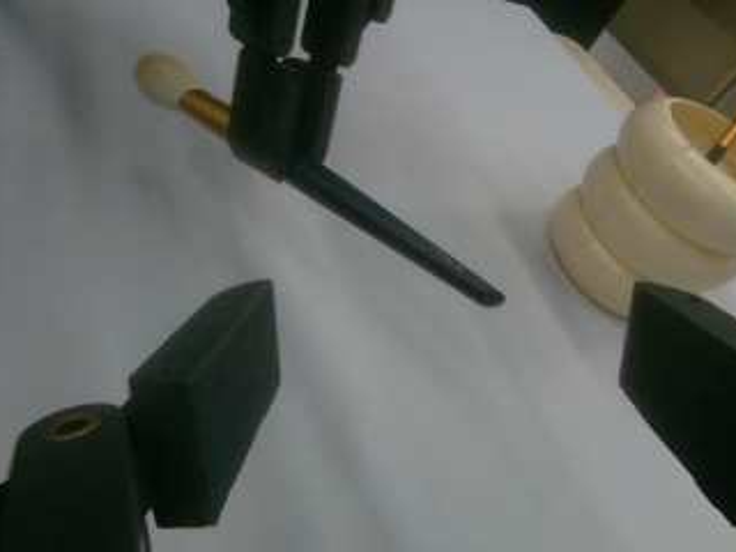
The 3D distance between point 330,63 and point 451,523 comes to 17.4 cm.
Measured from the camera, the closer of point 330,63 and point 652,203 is point 330,63.
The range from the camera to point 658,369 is 8.6 cm.
